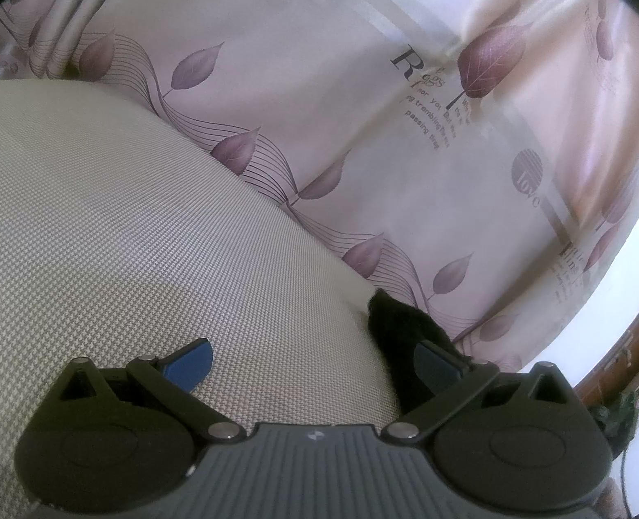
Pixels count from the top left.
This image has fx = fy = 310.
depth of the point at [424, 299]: 50.9 cm.
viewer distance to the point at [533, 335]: 54.2 cm.
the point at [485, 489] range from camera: 3.7 cm.
